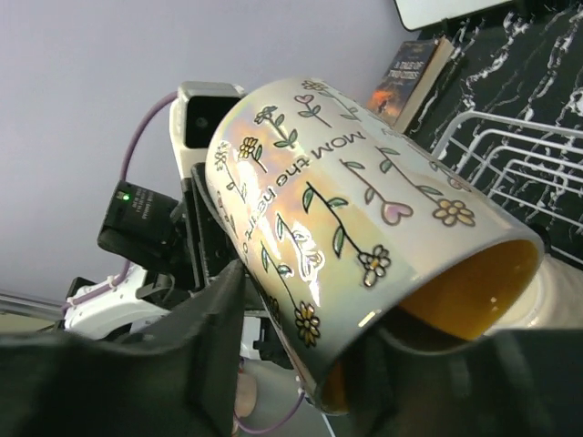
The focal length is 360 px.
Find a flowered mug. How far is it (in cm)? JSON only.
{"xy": [351, 227], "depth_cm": 10.0}
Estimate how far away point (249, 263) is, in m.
0.130
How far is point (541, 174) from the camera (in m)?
0.415
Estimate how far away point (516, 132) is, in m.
0.462
